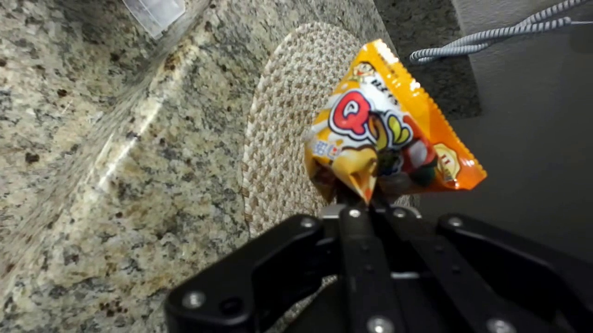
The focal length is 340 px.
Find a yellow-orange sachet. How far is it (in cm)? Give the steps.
Pixel: (371, 125)
Edges: (320, 194), (435, 103)
Size in pixels = sqrt((435 - 320)^2 + (194 - 103)^2) = 147 px
Real size: about 6.5 cm
Depth = focal length * real size / size in pixels = 340 * 6.5 / 147 = 15.0 cm
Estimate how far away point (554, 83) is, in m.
0.58
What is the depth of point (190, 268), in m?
0.24
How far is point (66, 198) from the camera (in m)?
0.20
